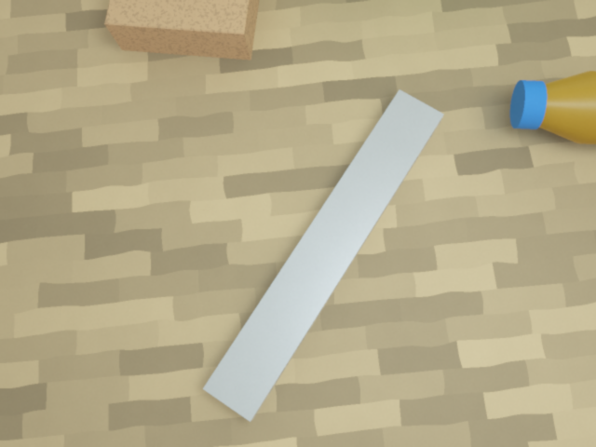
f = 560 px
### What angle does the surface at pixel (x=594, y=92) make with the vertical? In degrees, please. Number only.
71

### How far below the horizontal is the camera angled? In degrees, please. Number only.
76

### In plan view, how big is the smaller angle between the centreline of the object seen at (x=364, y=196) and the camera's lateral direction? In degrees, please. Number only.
57

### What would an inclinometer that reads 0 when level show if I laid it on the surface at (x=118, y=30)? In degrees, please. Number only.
90

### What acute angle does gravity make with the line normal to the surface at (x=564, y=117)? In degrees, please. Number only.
53

